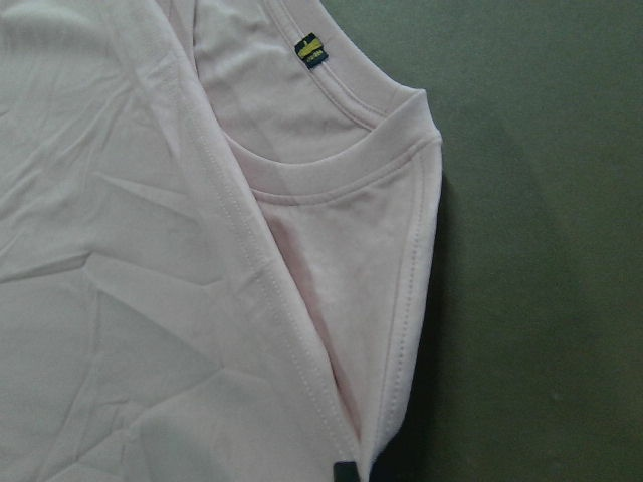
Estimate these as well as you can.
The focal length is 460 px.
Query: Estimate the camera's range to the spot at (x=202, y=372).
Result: Maybe 222 mm.
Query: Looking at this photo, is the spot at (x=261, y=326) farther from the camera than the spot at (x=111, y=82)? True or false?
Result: false
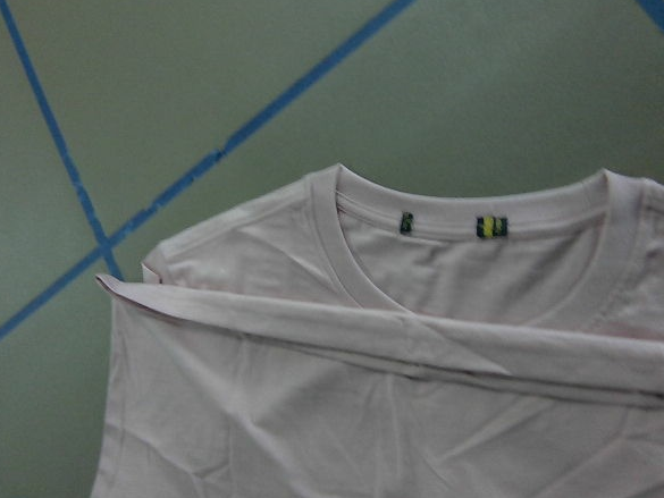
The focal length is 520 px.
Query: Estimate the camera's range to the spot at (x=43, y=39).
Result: Maybe 476 mm.
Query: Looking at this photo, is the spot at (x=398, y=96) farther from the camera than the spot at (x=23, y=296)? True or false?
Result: false
